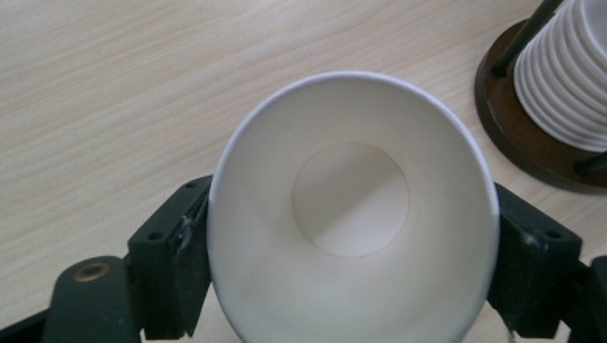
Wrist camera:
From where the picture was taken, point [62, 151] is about 0.18 m away.
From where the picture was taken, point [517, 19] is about 0.21 m away.
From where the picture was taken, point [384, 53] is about 0.20 m away.
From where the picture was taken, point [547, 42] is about 0.15 m away.
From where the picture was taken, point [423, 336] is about 0.08 m away.
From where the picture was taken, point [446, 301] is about 0.08 m away.
